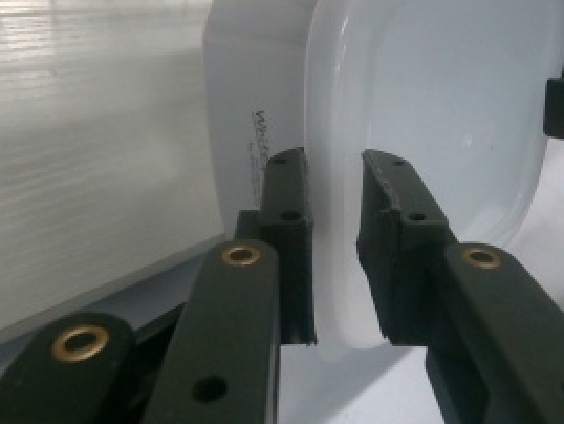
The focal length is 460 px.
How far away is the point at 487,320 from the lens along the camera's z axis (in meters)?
0.060

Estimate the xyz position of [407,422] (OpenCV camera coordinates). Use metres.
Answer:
(0.047, 0.078, 0.168)

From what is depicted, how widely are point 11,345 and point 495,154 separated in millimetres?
184

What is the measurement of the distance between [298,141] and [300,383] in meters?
0.088

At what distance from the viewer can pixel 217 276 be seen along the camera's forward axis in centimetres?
7.2

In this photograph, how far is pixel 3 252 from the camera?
140mm

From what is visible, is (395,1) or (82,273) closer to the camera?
(395,1)

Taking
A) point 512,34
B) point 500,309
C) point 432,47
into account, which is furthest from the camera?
point 512,34

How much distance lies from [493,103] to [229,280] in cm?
14.1

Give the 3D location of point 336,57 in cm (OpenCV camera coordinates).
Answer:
(1.3, -3.5, 10.2)

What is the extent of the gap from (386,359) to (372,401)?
18 mm

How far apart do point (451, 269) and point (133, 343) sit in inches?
1.91

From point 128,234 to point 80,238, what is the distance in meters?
0.015

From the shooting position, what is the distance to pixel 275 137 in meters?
0.140

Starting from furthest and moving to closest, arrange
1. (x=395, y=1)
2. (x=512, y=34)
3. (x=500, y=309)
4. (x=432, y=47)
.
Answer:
(x=512, y=34) > (x=432, y=47) > (x=395, y=1) > (x=500, y=309)

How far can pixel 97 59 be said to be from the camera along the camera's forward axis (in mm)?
201

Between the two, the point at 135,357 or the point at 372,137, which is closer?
the point at 135,357

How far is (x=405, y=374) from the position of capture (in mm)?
179

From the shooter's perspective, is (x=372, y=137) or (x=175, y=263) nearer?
(x=372, y=137)

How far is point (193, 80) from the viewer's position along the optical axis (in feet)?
0.701

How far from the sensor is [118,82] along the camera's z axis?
0.645 ft

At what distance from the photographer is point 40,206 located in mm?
152

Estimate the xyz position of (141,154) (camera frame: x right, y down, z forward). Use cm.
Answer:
(-5.4, -2.2, 17.8)
